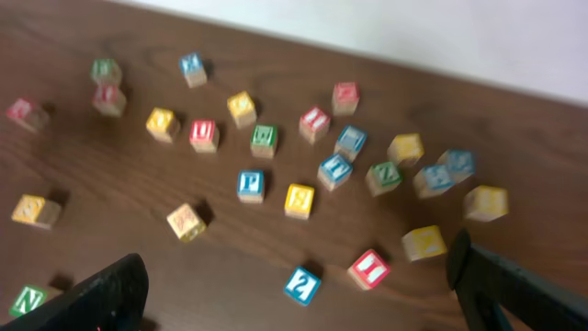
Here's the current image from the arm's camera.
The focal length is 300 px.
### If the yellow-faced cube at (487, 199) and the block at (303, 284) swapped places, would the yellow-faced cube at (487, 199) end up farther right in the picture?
no

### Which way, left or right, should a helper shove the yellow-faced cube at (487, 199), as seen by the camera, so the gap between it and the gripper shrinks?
left

